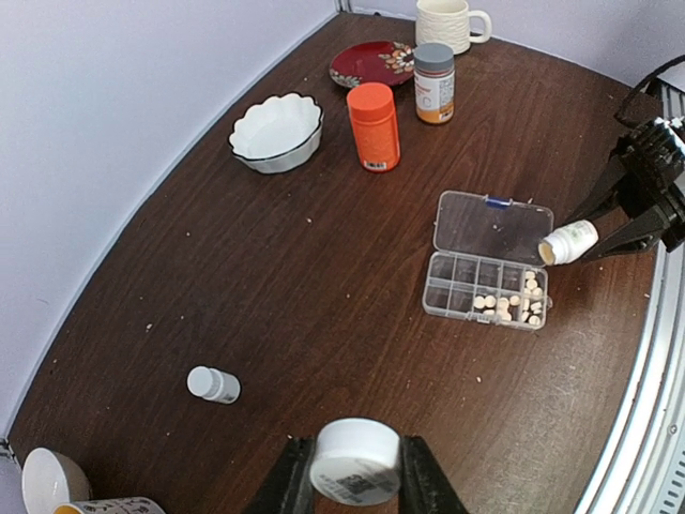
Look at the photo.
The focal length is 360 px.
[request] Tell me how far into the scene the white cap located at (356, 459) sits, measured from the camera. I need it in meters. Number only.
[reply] 0.078
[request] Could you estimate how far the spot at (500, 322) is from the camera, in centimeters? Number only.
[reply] 33.7
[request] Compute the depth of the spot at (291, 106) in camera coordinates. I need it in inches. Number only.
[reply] 19.8
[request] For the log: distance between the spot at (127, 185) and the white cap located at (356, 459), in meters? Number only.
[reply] 0.590
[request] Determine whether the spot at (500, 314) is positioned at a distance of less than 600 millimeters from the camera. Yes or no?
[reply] Yes
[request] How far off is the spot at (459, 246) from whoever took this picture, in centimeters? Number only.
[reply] 37.3
